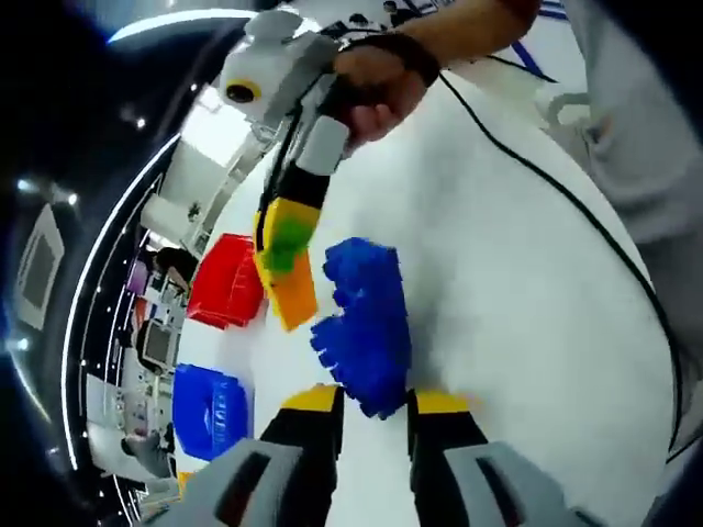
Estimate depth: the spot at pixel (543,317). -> around 9.3 centimetres
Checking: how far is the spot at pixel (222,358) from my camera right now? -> around 31.6 centimetres
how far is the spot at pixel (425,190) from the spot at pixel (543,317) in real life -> around 13.1 centimetres
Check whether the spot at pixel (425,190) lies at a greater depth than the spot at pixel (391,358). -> yes
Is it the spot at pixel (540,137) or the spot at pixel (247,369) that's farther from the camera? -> the spot at pixel (247,369)
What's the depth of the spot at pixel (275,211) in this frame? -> around 10.3 centimetres
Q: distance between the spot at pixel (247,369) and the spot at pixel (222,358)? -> around 11.7 centimetres
